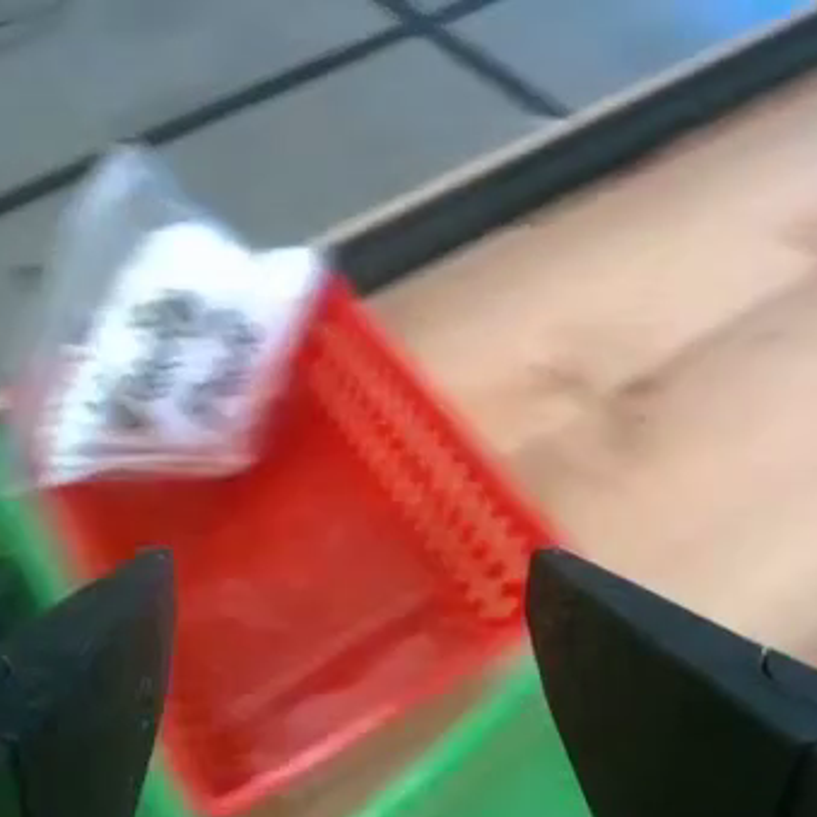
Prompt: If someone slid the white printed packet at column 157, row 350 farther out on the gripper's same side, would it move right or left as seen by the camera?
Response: Left

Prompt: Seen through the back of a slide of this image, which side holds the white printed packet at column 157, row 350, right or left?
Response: Right

